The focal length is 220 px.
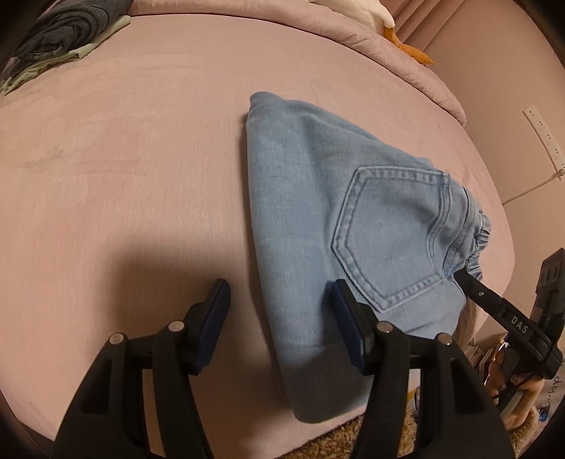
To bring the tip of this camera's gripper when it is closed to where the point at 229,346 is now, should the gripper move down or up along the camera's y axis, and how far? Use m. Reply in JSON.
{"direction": "down", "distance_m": 0.026}

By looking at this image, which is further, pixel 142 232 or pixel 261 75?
pixel 261 75

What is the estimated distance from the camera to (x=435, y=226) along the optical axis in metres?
0.156

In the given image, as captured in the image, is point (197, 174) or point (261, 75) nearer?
point (197, 174)

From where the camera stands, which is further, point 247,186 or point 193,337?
point 247,186

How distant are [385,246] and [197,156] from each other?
0.147 m

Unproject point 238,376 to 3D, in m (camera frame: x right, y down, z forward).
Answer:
(-0.024, 0.078, 0.095)

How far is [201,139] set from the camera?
0.461 ft

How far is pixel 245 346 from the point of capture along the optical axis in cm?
10.4

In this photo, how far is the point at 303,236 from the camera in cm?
11.7

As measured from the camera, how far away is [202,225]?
0.120 meters

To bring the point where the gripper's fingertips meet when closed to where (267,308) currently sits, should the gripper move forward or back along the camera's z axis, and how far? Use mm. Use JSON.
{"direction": "back", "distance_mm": 24}

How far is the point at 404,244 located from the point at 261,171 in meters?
0.120

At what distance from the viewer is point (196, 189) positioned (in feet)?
0.414

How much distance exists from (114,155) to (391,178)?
196mm

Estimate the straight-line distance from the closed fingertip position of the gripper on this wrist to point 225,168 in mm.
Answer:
87

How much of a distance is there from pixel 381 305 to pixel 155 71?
299 mm

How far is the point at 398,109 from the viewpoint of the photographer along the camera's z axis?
1.022 feet

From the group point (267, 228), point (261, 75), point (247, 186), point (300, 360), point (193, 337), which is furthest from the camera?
point (261, 75)

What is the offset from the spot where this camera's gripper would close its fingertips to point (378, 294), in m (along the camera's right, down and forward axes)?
(0.065, 0.009, 0.002)

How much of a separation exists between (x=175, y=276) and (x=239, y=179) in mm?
74

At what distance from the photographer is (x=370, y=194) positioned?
0.454 feet

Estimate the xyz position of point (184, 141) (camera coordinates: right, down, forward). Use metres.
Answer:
(-0.071, -0.064, 0.135)

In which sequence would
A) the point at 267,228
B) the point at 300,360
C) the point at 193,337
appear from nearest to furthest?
1. the point at 193,337
2. the point at 300,360
3. the point at 267,228

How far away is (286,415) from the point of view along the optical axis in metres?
0.094

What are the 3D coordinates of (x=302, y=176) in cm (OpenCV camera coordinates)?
(1.2, -3.3, 12.8)

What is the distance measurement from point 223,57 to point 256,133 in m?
0.178
